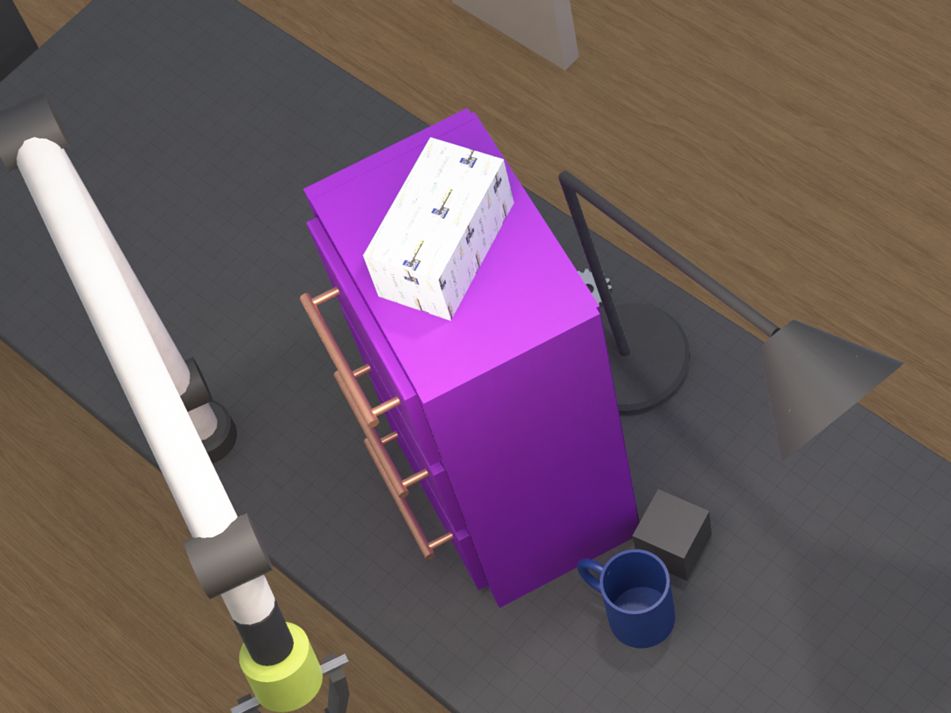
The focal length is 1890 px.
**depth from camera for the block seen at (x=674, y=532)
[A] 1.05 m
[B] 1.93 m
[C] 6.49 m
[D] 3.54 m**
B

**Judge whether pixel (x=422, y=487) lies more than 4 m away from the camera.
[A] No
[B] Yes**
A

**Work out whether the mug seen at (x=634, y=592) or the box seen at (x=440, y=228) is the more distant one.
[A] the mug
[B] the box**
A

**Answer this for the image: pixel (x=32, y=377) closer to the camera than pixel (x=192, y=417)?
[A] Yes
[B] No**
B

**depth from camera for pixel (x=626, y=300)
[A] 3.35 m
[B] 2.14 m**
B

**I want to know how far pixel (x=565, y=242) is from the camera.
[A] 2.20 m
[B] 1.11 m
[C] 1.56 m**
A

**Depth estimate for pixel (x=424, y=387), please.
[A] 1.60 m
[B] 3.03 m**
A

